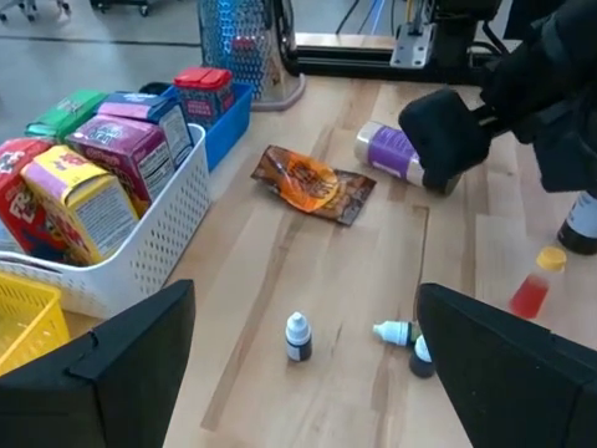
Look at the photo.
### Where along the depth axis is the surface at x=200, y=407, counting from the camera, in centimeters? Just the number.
28.2

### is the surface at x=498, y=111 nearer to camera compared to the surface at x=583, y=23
No.

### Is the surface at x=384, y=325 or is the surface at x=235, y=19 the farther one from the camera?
surface at x=235, y=19

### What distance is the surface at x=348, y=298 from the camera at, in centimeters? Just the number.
34.5

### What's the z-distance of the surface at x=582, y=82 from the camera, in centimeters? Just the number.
24.4

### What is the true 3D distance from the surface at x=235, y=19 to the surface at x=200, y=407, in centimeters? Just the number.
46.4

